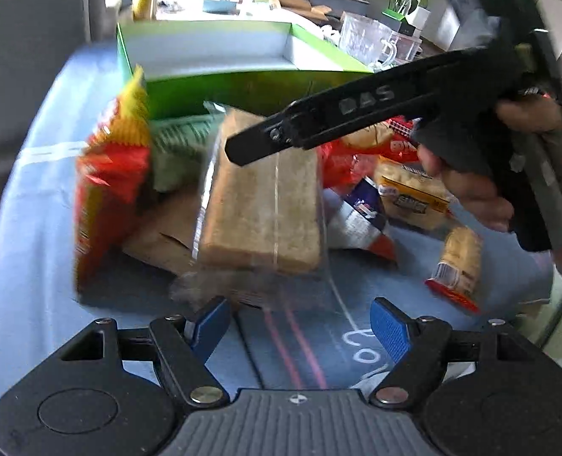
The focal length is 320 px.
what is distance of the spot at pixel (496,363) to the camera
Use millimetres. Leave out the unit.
61
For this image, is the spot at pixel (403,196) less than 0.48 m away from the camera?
yes
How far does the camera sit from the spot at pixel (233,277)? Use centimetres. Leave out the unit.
17.3
